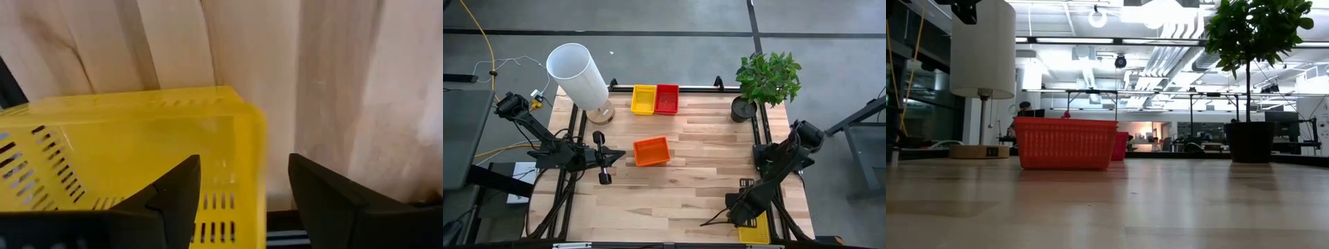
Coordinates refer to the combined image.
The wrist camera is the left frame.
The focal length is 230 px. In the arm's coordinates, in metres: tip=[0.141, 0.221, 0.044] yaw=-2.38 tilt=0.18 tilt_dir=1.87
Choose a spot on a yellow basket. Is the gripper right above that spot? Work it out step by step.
Yellow basket: pixel (132, 152)
Where the gripper would land: (248, 109)
Offset right in the image ≈ -0.091 m
Offset up in the image ≈ -0.040 m
Image right, in the arm's axes = (cos(yaw), sin(yaw)) = (cos(-2.38), sin(-2.38)) = (-0.724, -0.690)
Image up, in the arm's axes = (-sin(yaw), cos(yaw)) = (0.690, -0.724)
Move = offset right × image right + offset up × image up = -0.091 × (-0.724, -0.690) + (-0.040) × (0.690, -0.724) = (0.038, 0.092) m
New position = tip + move = (0.141, 0.221) + (0.038, 0.092) = (0.179, 0.313) m
Distance to move = √(0.038² + 0.092²) = 0.100 m
Lined up (within 0.02 m)? 0.100 ≥ 0.02, so no
